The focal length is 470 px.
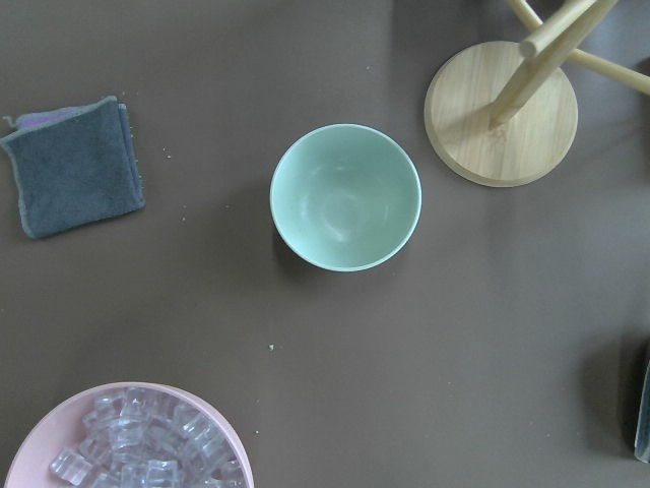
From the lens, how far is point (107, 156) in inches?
18.78

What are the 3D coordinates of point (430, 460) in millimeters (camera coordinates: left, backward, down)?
(-97, -438, 203)

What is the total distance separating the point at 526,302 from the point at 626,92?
239 millimetres

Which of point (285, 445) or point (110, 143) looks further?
point (110, 143)

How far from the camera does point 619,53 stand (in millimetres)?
479

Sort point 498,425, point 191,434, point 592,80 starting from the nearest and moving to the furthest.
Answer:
point 191,434, point 498,425, point 592,80

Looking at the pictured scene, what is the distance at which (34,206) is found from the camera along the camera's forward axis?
475mm

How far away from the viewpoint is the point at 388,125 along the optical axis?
481mm

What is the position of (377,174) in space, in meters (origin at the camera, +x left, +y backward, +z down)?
(-0.048, -0.445, -0.064)

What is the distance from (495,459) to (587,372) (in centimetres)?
11.9

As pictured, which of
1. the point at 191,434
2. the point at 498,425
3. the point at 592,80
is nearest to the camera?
the point at 191,434

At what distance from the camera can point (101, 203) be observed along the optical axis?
47.2 centimetres

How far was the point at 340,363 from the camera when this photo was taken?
1.487 ft

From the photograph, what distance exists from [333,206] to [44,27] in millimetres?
377

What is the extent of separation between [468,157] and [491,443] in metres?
0.27

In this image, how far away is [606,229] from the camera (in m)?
0.46

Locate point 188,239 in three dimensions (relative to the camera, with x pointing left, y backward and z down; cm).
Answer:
(13.9, -47.5, -0.3)

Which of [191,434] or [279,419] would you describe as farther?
[279,419]

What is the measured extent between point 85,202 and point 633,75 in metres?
0.48

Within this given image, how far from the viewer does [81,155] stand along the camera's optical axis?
1.580 feet

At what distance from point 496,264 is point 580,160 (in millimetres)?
136

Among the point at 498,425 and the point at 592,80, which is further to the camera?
the point at 592,80

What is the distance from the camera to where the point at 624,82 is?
12.66 inches
